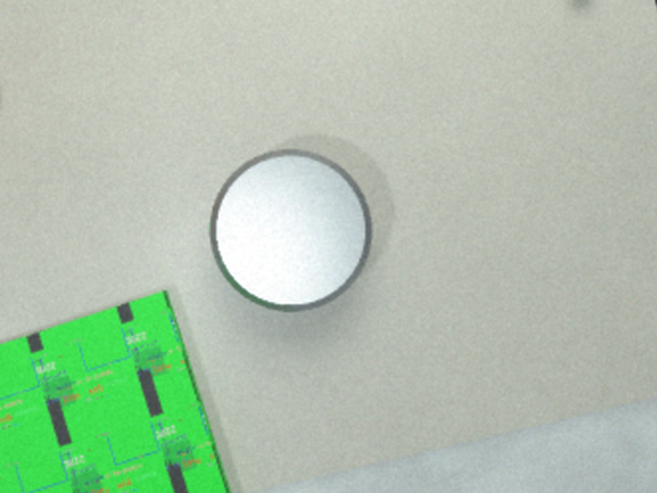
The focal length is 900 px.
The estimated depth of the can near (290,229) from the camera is forty-seven centimetres.
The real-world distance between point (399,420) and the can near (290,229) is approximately twelve centimetres.
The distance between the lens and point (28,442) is forty-nine centimetres.
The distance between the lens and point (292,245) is forty-seven centimetres.
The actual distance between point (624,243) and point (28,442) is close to thirty-four centimetres.
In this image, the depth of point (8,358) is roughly forty-eight centimetres.
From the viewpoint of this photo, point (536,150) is fifty-two centimetres away.
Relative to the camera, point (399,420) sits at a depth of fifty-one centimetres.
